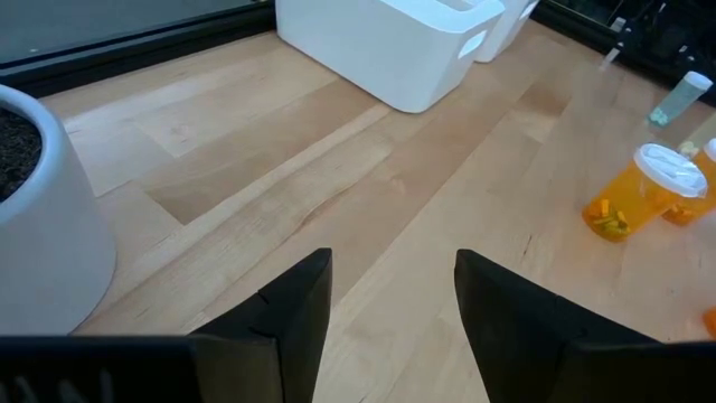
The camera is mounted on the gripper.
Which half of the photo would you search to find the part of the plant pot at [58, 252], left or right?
left
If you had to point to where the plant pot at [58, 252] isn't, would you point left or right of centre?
right
